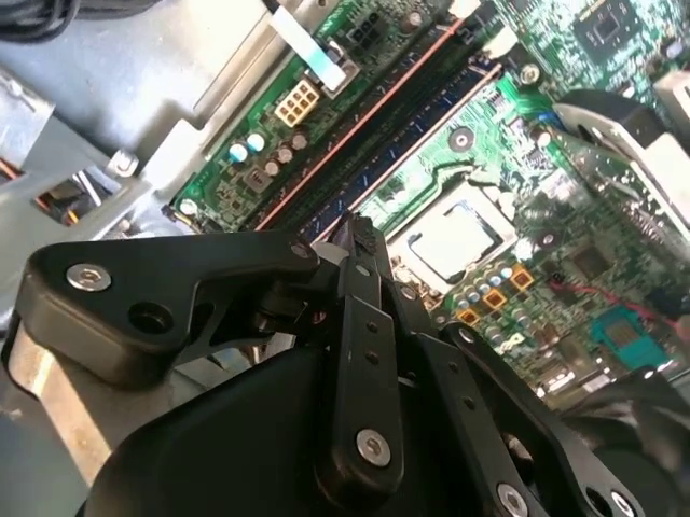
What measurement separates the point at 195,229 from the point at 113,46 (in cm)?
9.3

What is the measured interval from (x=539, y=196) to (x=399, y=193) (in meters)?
0.07

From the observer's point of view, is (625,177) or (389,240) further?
(389,240)

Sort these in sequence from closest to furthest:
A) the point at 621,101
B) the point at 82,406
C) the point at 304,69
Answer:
the point at 82,406 < the point at 621,101 < the point at 304,69

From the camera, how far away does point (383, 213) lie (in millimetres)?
220

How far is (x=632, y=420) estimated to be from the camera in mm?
196

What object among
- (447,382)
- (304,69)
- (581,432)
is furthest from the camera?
(581,432)

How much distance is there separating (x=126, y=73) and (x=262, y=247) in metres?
0.16

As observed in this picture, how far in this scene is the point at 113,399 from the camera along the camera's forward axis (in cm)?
6.4

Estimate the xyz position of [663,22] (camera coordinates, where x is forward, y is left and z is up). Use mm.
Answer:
(176, -133, 98)

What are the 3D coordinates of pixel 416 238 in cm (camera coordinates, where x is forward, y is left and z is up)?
(22.4, -3.8, 1.0)

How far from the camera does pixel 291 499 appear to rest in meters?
0.06

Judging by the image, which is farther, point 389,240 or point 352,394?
point 389,240

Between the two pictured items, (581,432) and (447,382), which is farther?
(581,432)

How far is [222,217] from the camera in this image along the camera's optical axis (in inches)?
8.76

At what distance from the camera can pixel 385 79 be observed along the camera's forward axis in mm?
179

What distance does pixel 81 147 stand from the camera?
8.02 inches

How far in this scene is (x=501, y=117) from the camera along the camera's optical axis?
0.20 meters

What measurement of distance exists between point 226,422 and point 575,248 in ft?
0.73

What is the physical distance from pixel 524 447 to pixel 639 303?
0.20m

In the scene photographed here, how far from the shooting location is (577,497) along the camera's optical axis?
7.6cm

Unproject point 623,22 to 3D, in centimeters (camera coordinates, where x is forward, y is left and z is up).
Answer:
(17.7, -11.7, 9.9)

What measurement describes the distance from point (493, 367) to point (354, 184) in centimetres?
11.2
